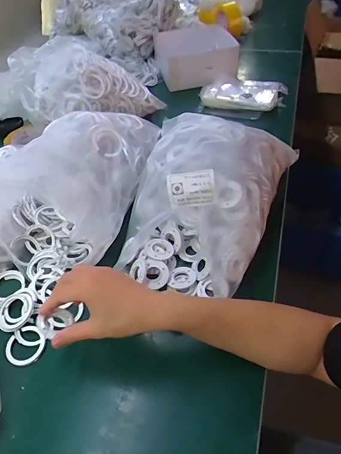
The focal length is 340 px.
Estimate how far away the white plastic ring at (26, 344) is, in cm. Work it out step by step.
Opposite edges: (26, 325), (26, 366)
Physical size ≈ 5.4 cm
Apparent size = 366 - 325 = 41 px
Distance = focal length * physical size / apparent size = 340 * 5.4 / 41 = 44.8 cm
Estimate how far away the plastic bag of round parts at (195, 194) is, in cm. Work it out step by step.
Opposite edges: (234, 121), (161, 290)
Physical size ≈ 29.7 cm
Apparent size = sqrt((234 - 161)^2 + (290 - 121)^2) = 184 px
Distance = focal length * physical size / apparent size = 340 * 29.7 / 184 = 54.9 cm
